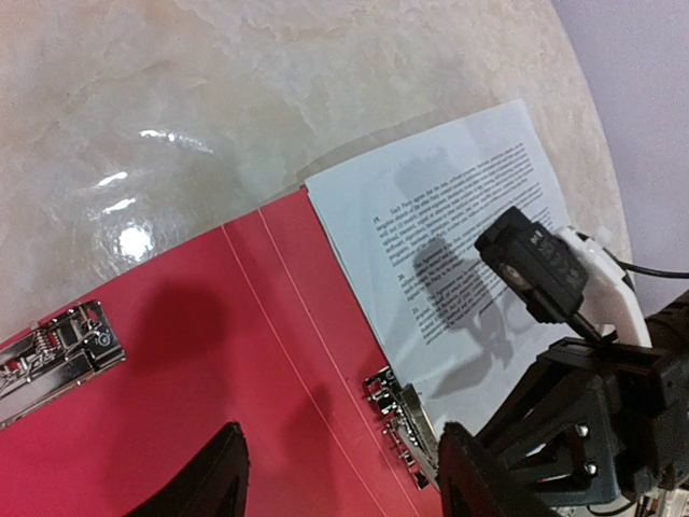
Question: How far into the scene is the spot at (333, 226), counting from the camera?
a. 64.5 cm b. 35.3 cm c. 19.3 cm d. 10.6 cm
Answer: c

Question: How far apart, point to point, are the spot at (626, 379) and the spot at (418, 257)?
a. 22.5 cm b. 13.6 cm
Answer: b

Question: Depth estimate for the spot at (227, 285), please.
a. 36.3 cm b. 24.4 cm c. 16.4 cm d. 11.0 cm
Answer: c

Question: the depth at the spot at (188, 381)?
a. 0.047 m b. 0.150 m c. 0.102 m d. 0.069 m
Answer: b

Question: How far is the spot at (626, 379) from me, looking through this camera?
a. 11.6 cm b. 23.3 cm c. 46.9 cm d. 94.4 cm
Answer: a

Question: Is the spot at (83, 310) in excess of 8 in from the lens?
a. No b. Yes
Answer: a

